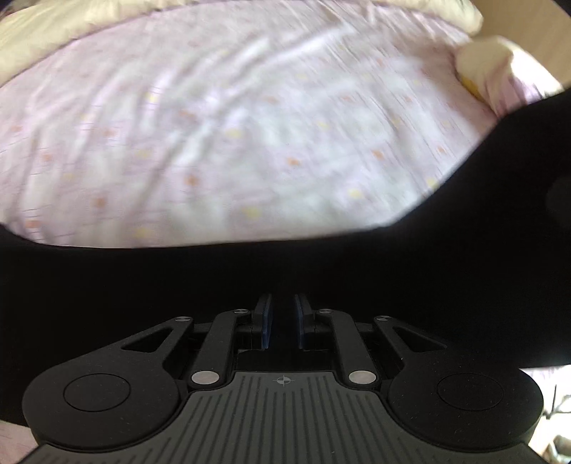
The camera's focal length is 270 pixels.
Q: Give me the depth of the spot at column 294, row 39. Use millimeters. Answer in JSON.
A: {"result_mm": 314}
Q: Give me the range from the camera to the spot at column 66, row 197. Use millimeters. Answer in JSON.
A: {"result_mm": 186}
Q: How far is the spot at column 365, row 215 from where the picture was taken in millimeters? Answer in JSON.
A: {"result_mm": 212}
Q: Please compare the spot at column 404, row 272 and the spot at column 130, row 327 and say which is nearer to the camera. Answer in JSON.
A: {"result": "spot at column 130, row 327"}
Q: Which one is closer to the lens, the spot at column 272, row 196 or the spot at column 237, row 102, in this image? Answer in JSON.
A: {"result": "spot at column 272, row 196"}
